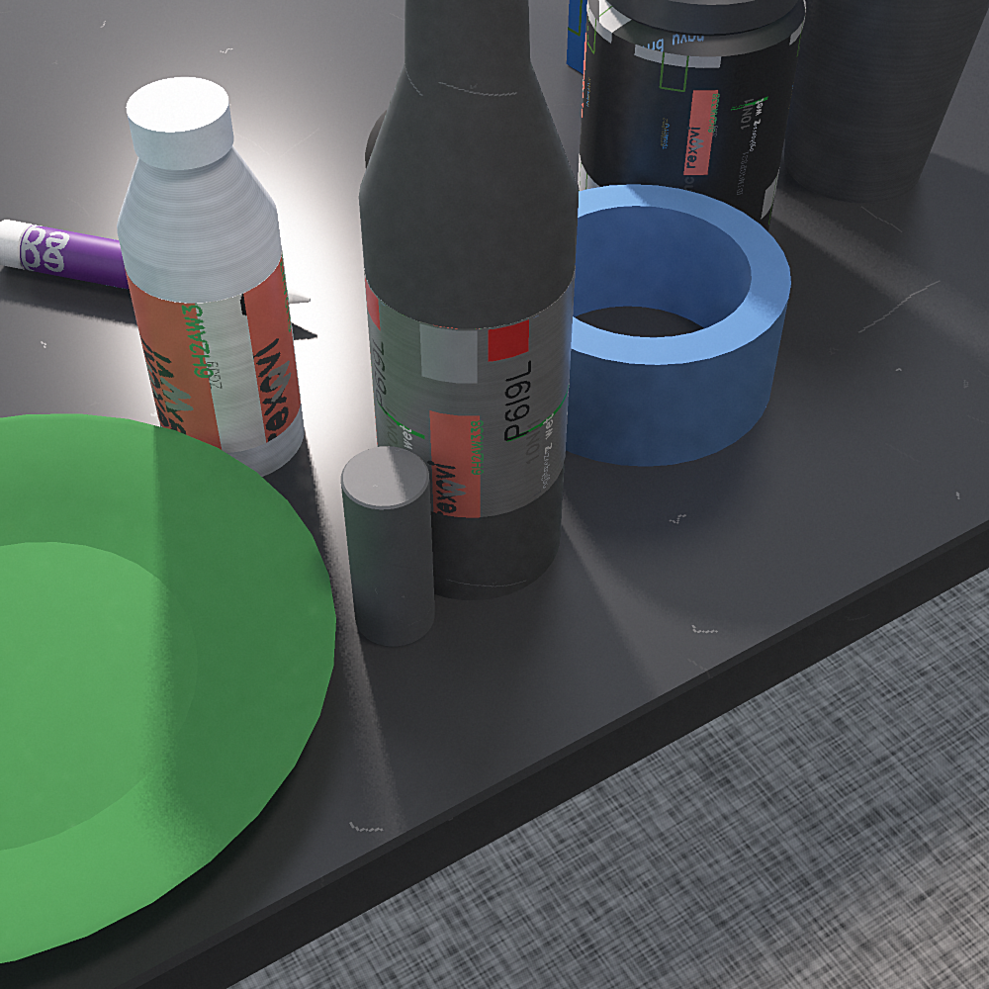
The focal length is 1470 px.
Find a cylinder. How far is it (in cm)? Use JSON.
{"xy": [390, 544], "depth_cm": 43.0}
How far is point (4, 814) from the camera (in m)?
0.419
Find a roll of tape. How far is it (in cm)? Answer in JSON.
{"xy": [690, 281], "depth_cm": 56.5}
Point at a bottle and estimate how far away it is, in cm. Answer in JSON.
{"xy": [209, 278], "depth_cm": 45.1}
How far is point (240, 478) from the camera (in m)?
0.488
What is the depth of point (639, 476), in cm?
51.8
